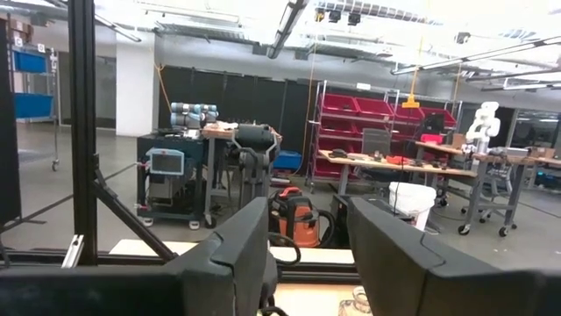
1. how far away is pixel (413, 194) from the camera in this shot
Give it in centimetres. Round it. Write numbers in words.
Two hundred sixty-nine centimetres.
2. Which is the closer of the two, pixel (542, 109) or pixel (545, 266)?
Pixel (545, 266).
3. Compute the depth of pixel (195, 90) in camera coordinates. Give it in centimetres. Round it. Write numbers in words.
Four hundred seventy-six centimetres.
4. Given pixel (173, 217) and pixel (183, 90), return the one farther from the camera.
Pixel (183, 90).
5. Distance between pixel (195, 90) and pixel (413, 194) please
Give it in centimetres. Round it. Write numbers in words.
Three hundred seventy-two centimetres.
